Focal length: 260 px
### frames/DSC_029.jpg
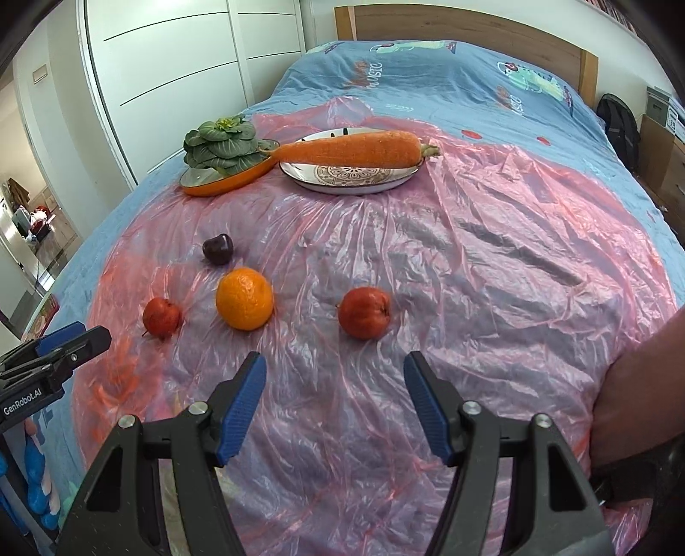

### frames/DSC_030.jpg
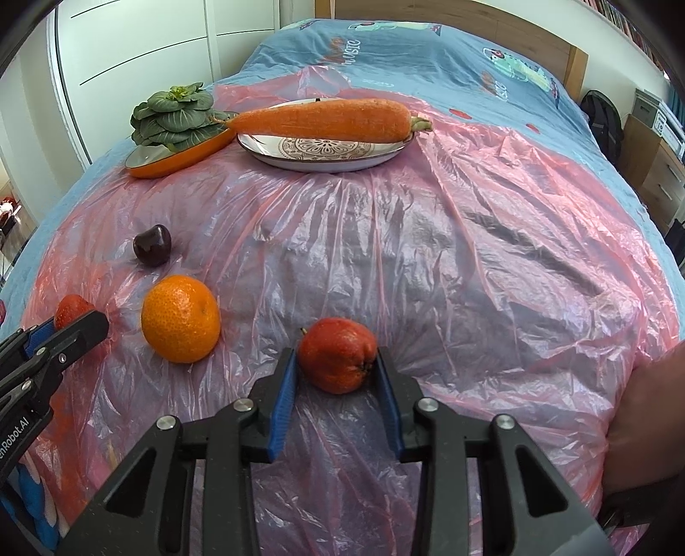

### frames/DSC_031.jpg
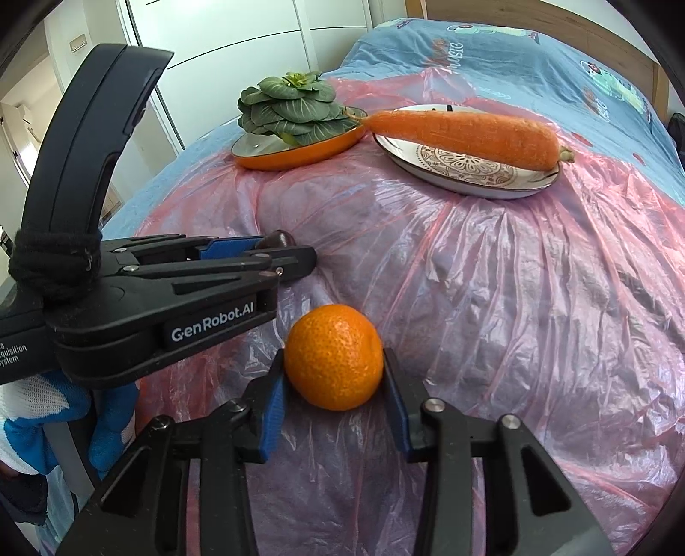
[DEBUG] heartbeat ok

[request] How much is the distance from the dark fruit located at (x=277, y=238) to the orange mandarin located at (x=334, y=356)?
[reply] 8.9 centimeters
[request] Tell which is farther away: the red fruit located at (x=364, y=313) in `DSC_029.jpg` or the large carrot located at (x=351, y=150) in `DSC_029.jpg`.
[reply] the large carrot
